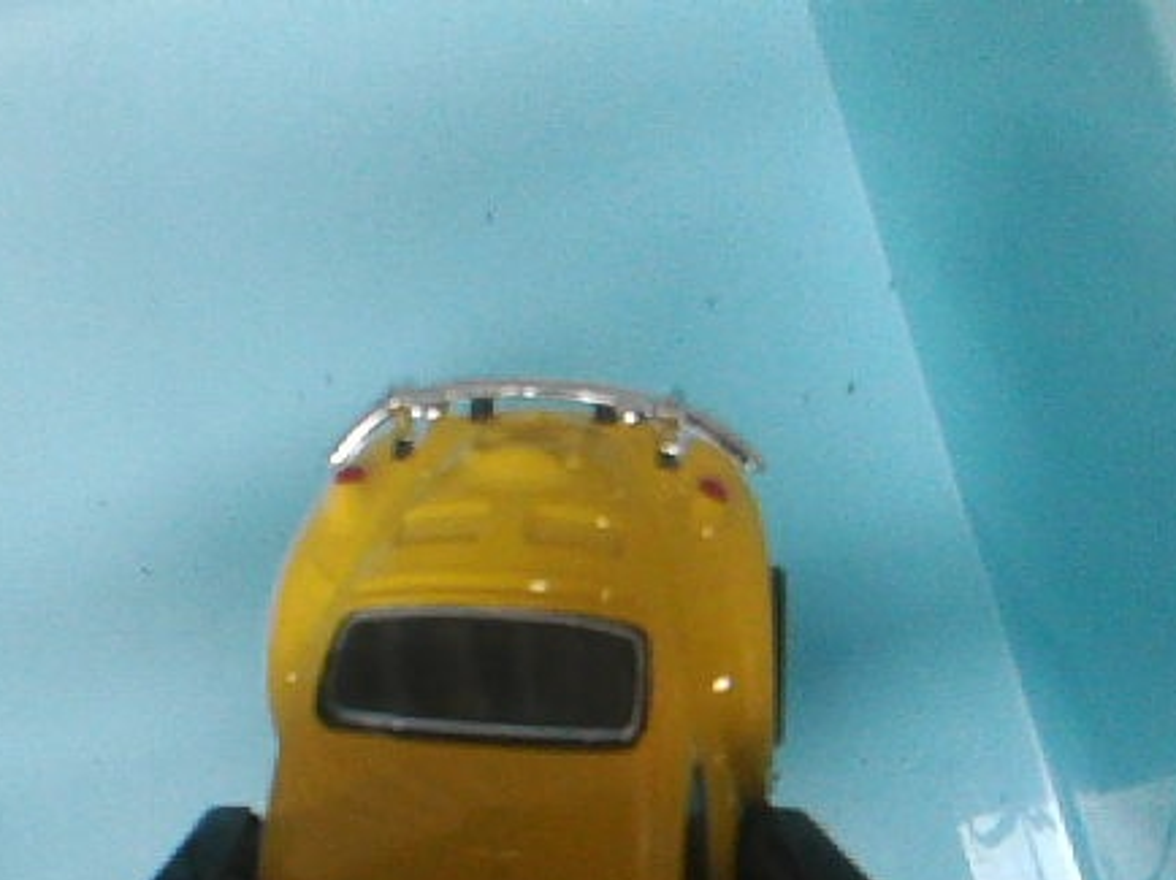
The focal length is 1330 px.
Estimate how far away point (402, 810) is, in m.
0.10
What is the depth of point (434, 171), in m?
0.24
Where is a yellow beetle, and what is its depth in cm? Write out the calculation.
Position in the image: (521, 678)
Edge pixels: (267, 833), (732, 855)
Size in pixels = √((732 - 267)² + (855 - 833)²) = 466 px
Real size ≈ 3.7 cm
Distance = focal length · real size / size in pixels = 1330 · 3.7 / 466 = 10.6 cm
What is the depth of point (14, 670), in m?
0.25
